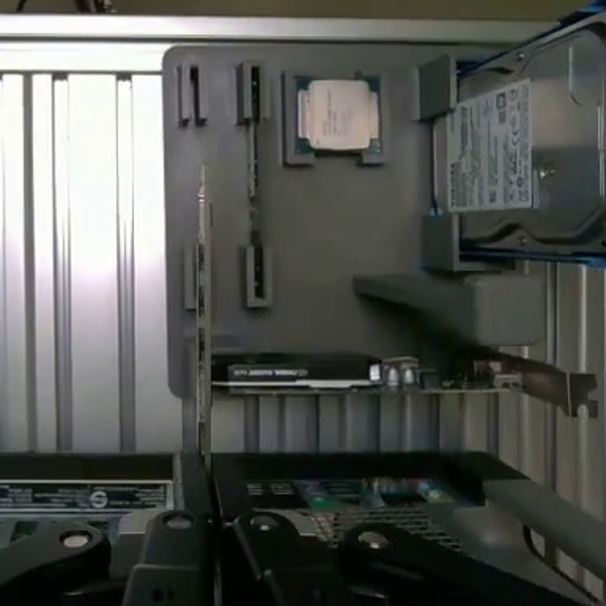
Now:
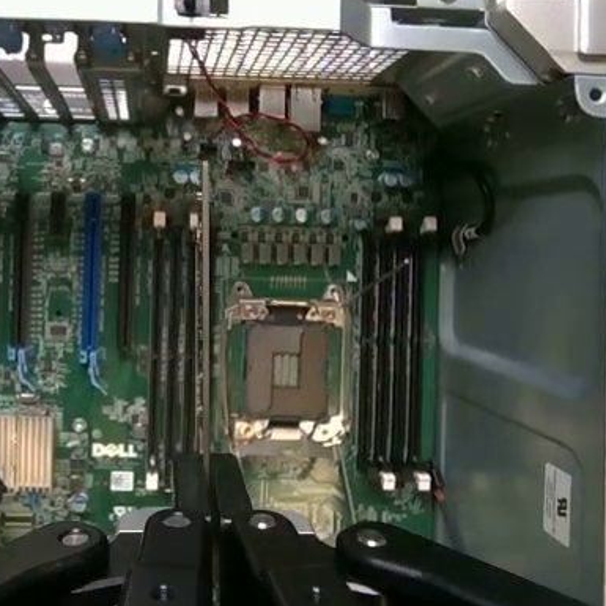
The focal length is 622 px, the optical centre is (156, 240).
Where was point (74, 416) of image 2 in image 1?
out of view
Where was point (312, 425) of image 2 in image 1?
out of view
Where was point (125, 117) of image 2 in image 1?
hidden
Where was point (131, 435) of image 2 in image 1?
out of view
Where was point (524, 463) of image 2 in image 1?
out of view
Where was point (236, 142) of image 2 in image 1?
hidden
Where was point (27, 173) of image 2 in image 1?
hidden
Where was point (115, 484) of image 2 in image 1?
out of view
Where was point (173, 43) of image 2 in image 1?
hidden
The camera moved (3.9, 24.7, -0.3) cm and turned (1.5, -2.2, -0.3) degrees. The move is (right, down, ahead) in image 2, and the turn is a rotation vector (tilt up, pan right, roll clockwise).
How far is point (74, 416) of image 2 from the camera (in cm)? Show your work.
Same point in image 1: out of view, so can't triangulate
Depth by eye ≈ 36.5 cm
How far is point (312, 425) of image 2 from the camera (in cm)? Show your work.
Same point in image 1: out of view, so can't triangulate
Depth by eye ≈ 36.5 cm
